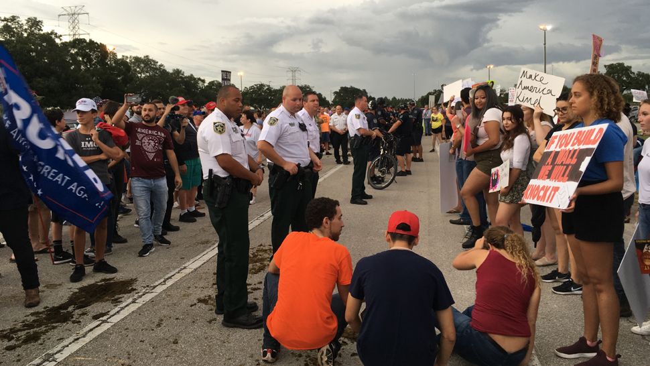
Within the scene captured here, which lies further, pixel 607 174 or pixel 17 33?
pixel 17 33

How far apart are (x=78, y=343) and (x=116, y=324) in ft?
1.26

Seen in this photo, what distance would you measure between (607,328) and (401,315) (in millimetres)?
1555

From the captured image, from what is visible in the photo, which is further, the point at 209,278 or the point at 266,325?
the point at 209,278

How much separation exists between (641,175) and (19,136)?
209 inches

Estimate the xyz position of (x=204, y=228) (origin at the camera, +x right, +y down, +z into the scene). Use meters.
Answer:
(-1.99, 0.74, 7.62)

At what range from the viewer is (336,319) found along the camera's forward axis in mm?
3082

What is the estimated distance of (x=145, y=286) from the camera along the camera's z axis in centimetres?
501

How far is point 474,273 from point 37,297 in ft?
14.9

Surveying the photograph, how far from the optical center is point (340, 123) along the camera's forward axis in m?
16.2

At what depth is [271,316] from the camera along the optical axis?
10.5 feet

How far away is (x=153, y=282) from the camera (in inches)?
202

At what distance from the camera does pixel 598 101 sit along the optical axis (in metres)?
3.04

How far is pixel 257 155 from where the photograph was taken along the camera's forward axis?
9984 mm

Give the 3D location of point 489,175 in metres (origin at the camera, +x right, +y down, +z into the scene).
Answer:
(2.02, -0.09, 5.68)

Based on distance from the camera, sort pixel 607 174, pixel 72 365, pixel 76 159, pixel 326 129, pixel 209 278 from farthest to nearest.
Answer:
1. pixel 326 129
2. pixel 209 278
3. pixel 76 159
4. pixel 72 365
5. pixel 607 174

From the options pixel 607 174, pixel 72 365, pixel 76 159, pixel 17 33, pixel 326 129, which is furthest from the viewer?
pixel 17 33

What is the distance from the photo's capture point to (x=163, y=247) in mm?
6543

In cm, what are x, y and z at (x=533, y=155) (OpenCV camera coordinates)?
(234, -31, 521)

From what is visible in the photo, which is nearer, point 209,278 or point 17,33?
point 209,278

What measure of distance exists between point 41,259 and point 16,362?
2995 mm

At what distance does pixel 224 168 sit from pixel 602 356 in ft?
10.2

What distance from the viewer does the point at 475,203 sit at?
5.92 meters
